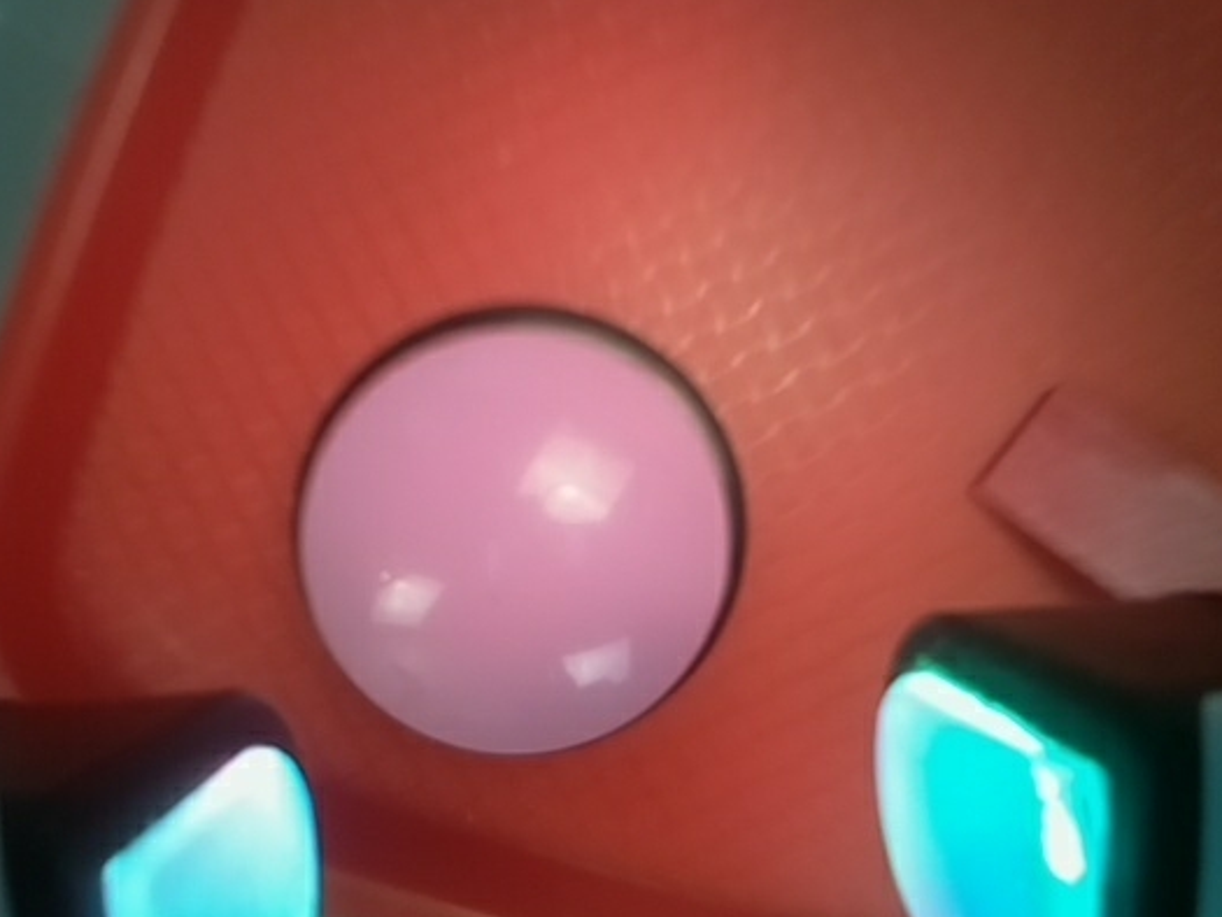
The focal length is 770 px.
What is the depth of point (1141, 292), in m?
0.166
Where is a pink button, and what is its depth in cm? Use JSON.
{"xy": [515, 534], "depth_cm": 12.4}
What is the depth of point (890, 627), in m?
0.161
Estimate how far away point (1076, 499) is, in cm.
15.7
